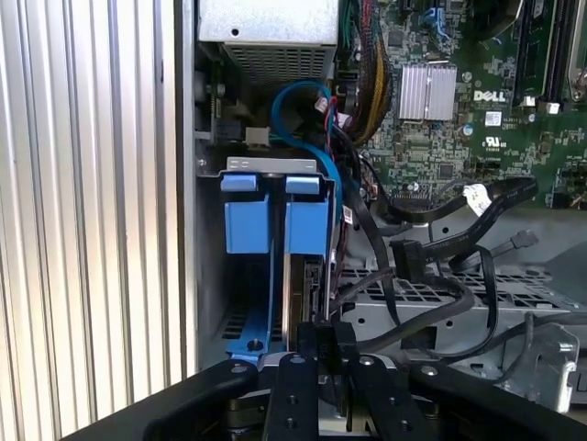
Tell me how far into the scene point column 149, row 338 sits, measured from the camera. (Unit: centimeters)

36.1

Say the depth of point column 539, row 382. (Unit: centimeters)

21.0

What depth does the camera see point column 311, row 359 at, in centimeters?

11.5

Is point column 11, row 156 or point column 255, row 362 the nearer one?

point column 255, row 362

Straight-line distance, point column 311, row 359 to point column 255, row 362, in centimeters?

10.5

